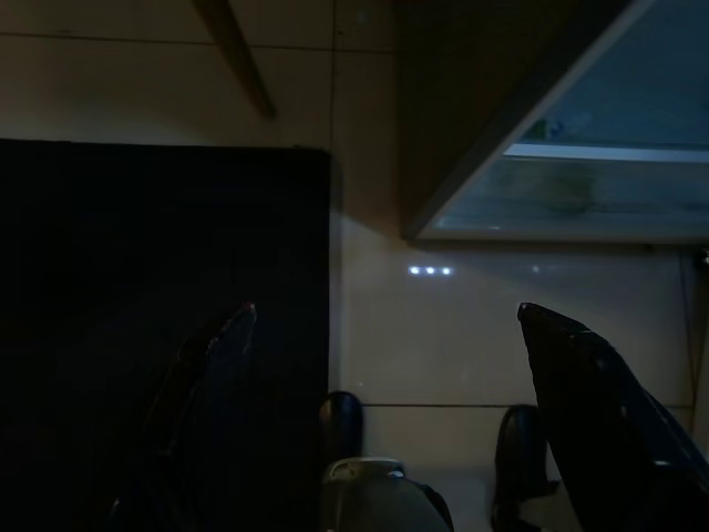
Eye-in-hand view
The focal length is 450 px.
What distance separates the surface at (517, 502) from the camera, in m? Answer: 0.608 m
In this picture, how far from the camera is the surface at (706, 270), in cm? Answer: 69.0 cm
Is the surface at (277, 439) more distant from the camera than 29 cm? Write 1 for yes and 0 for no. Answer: 1
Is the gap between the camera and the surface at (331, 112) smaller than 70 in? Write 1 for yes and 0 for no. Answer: 1
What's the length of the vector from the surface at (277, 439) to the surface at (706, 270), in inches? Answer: 27.9 in
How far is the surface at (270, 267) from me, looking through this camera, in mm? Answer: 660 mm
